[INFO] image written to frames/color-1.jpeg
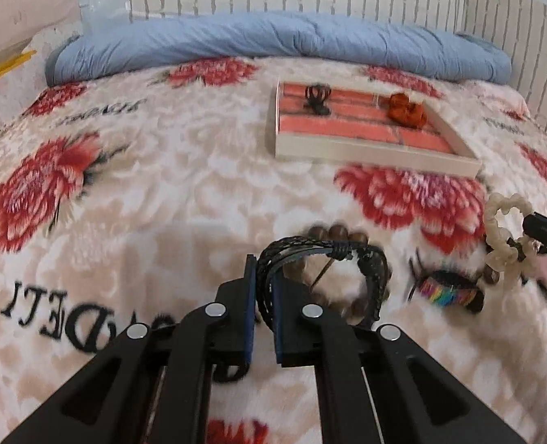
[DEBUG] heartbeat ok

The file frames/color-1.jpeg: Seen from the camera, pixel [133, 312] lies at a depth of 170 millimetres.
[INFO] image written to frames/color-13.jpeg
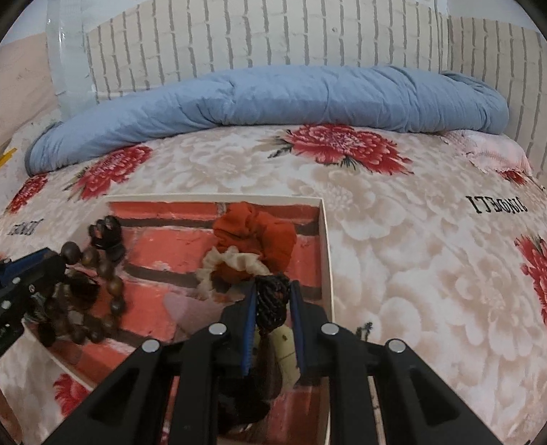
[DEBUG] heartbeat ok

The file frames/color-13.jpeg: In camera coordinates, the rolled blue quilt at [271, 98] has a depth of 496 millimetres.
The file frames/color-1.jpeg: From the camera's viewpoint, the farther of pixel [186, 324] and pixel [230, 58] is pixel [230, 58].
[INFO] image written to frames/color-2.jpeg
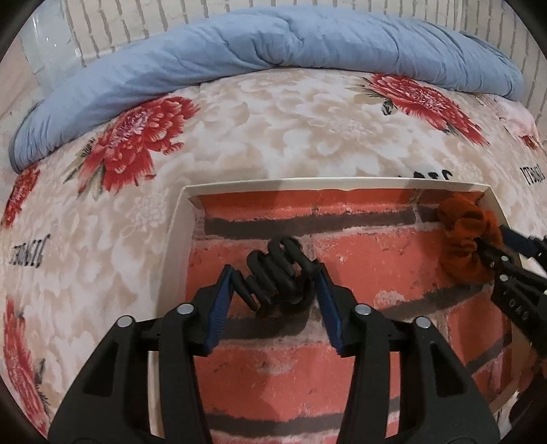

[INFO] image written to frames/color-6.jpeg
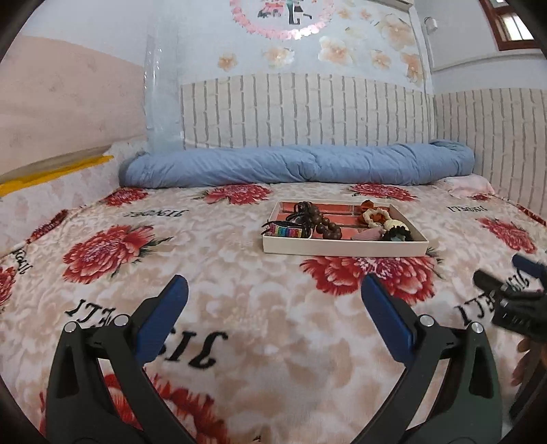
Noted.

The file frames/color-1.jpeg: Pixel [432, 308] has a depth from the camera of 182 millimetres.
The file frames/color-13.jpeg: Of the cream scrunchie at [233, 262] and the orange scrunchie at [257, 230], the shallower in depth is the cream scrunchie.
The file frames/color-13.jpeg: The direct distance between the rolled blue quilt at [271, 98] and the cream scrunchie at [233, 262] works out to 477 millimetres.
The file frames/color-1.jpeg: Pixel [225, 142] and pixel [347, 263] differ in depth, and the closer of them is pixel [347, 263].
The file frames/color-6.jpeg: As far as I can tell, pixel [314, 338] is 210 millimetres from the camera.
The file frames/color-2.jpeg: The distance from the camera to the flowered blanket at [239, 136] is 240 millimetres.
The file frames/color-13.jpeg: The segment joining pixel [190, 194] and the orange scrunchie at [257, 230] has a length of 114 millimetres.
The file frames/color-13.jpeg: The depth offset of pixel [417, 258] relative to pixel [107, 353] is 67 millimetres.
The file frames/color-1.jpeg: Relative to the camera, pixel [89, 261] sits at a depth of 192 millimetres.
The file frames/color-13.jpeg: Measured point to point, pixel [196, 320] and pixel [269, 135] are 435 millimetres apart.
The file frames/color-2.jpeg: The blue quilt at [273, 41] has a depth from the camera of 309 millimetres.
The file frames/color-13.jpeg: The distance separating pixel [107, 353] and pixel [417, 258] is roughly 333 millimetres.
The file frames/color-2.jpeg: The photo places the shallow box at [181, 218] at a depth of 152 millimetres.
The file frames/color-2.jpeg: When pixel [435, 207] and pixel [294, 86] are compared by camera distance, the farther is pixel [294, 86].
